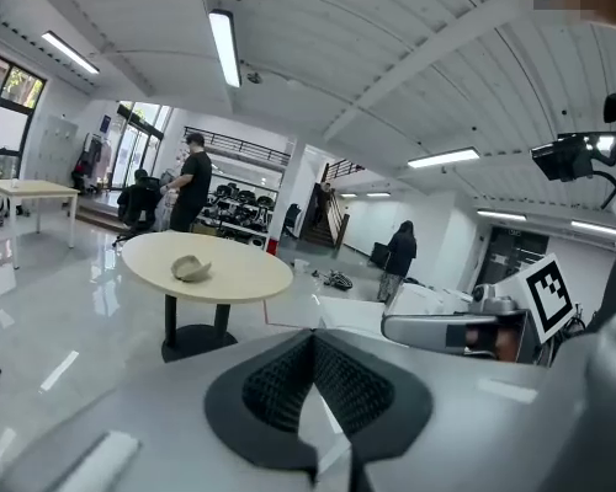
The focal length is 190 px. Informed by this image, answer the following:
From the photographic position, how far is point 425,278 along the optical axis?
427.0 centimetres

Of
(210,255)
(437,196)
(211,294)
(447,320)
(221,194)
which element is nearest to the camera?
(447,320)

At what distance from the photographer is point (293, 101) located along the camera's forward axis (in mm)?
2663

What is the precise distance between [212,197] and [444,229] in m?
5.181

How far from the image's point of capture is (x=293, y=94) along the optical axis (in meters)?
2.436

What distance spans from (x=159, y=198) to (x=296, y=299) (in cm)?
252.5

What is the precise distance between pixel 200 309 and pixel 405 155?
14.255 feet

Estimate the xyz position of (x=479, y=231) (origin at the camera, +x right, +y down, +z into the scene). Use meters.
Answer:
(5.218, -0.398, 4.403)

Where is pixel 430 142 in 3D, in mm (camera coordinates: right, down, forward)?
(2045, -1736, 2495)

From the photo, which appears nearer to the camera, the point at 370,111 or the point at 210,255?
the point at 210,255

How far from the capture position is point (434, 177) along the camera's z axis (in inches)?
147.61

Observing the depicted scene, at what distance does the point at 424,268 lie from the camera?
14.322 feet

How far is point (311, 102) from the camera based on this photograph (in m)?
2.581

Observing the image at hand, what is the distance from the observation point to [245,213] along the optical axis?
3.404 metres

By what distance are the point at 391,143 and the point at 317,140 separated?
1533 millimetres

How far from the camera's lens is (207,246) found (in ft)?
3.967

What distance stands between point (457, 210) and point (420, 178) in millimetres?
1274

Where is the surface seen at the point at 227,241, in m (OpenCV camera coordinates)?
(-0.679, -0.034, 1.494)

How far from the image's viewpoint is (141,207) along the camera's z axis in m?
2.127

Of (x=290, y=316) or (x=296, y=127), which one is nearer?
(x=290, y=316)

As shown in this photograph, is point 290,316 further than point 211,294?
Yes

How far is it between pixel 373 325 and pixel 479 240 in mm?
6306

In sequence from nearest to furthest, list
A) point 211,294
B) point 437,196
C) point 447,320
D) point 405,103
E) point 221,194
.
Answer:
1. point 447,320
2. point 211,294
3. point 405,103
4. point 221,194
5. point 437,196
